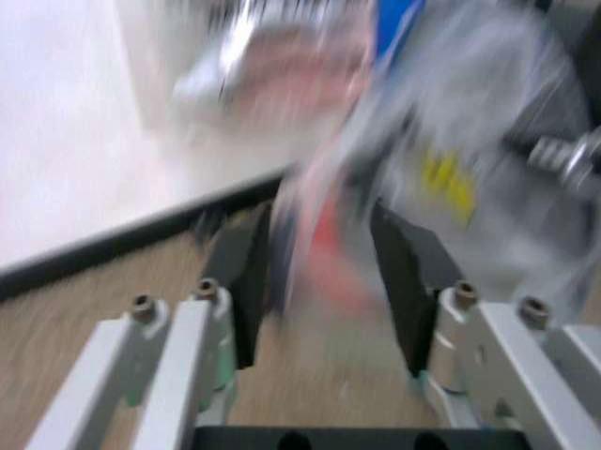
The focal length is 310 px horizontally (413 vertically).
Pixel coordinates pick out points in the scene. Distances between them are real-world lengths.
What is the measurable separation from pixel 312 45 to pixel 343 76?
0.06 metres

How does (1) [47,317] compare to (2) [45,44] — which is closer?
(2) [45,44]

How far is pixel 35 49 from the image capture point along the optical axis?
311 mm

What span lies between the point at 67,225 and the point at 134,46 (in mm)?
250

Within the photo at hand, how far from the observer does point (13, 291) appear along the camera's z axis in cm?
44.9

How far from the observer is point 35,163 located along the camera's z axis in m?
0.37

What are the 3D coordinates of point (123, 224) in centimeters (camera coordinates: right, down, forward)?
(-27.9, 0.0, 47.6)

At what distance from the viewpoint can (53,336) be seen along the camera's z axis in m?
0.45

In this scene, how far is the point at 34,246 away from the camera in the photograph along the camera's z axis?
1.398ft

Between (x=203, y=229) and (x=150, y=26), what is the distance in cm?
29.1

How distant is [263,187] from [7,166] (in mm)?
355

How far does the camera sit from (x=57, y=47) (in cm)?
31.8

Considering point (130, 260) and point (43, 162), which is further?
point (130, 260)

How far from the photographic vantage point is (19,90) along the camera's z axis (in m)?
0.32

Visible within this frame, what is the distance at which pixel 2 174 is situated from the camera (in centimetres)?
35.9

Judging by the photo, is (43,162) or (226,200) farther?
(226,200)

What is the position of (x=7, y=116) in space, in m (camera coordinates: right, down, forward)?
(-0.324, -0.090, 0.331)
